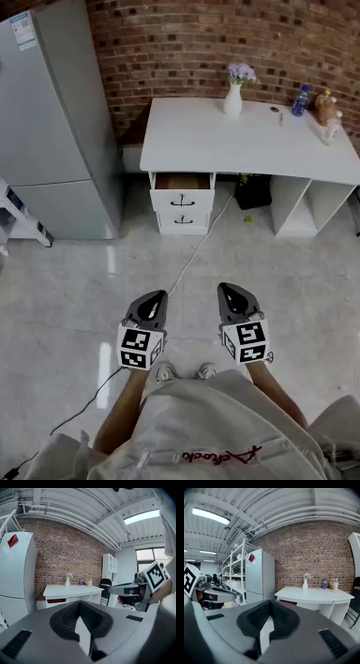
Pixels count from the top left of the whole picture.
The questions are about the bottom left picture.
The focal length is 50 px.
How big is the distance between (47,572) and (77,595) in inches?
32.88

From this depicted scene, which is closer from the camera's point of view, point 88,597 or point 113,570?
point 88,597

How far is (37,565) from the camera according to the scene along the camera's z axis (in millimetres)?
792

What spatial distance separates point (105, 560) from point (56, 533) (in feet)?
6.007

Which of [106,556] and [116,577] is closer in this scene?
[106,556]

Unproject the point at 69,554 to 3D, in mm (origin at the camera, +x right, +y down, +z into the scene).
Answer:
(-463, -572, 1248)

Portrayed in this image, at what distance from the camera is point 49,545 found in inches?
35.53

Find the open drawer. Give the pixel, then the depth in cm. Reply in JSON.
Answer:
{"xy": [56, 600], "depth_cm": 69.0}

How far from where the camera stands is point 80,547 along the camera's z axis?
1427 mm

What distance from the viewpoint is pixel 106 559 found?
6.232 feet

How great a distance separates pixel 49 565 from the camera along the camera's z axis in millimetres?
961

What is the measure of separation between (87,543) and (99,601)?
1797mm

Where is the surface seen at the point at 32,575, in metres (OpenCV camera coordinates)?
(-0.999, -0.004, 0.635)

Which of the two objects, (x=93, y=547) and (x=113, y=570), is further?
(x=113, y=570)

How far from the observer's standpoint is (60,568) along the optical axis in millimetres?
1122

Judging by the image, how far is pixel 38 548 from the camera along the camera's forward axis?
2.511ft

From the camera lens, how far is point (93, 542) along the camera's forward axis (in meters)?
1.762

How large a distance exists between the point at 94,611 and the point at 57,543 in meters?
1.478
